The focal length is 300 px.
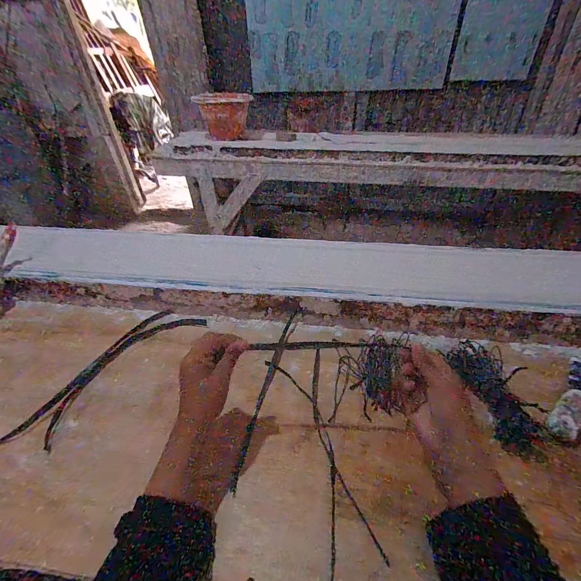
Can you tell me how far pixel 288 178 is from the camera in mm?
1382

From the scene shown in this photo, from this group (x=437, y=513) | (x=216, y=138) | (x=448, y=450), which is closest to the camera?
(x=437, y=513)

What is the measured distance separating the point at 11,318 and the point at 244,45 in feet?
6.387

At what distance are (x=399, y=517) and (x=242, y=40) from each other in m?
2.278

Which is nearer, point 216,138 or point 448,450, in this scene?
point 448,450

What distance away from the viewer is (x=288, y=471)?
37.4cm

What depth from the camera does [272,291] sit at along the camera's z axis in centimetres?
54.3

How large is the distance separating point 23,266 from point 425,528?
0.832 metres

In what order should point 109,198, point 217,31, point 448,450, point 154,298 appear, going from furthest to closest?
point 109,198 > point 217,31 > point 154,298 > point 448,450

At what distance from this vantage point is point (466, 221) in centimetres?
119.5

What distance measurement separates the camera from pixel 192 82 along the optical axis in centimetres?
191.6

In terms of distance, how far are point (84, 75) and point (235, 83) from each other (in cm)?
103.7

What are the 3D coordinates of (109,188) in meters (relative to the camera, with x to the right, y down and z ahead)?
(-1.454, -0.821, 2.439)

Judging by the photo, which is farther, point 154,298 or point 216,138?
point 216,138

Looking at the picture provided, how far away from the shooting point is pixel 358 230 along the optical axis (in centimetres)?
143.4

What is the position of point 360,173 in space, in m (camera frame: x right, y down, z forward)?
(0.308, -0.515, 1.340)

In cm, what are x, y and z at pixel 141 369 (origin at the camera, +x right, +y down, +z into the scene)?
(-24.2, 12.7, 49.3)

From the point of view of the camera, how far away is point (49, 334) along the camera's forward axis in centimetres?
56.3

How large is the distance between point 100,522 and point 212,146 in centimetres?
137.4

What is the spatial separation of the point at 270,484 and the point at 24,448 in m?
0.317

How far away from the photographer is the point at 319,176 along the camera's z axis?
1.365 meters

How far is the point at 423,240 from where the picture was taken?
4.341 feet

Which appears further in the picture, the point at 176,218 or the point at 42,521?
the point at 176,218
